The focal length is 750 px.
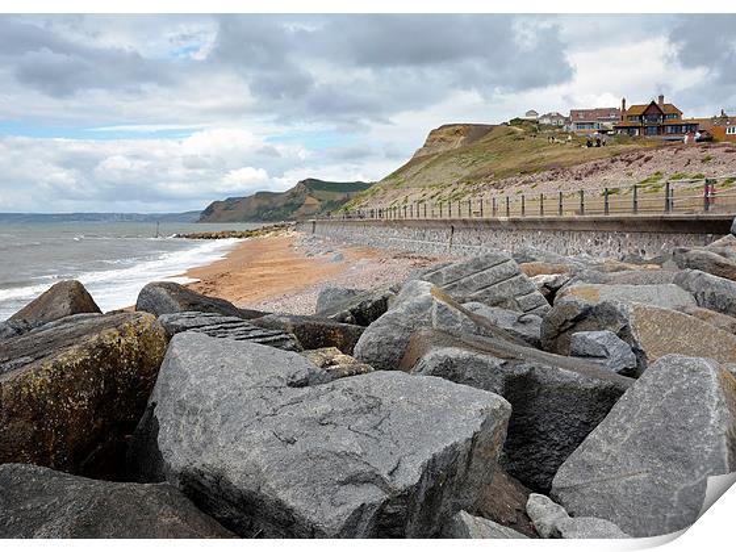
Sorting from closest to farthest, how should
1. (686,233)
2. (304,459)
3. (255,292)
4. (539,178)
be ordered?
1. (304,459)
2. (686,233)
3. (255,292)
4. (539,178)

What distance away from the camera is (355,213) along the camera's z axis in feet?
254

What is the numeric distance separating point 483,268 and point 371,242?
1505 inches

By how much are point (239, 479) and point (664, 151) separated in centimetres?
4711

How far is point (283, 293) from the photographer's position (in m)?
22.7

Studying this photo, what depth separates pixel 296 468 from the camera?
12.3 ft

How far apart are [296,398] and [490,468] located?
3.81ft

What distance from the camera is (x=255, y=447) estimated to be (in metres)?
3.90

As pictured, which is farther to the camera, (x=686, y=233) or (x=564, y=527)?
(x=686, y=233)

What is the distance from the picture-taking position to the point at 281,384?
14.4 ft

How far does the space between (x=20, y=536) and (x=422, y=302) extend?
12.5ft

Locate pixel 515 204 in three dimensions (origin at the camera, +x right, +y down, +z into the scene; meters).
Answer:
(7.35, -3.56, 37.27)

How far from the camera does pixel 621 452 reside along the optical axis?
4558 millimetres

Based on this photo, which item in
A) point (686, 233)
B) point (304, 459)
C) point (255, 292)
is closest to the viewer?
point (304, 459)

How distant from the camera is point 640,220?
56.1 feet

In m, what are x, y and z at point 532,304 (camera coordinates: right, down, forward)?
(2.05, 0.35, 9.33)

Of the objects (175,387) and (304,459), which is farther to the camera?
(175,387)

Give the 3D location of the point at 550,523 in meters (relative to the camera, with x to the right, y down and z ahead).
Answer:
(1.04, 1.41, 4.27)

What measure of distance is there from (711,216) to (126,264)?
3152 centimetres

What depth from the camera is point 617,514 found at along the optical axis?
439 cm

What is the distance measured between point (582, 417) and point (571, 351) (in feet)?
4.68

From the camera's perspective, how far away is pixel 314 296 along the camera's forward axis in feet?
66.0

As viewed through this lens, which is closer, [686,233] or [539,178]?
[686,233]
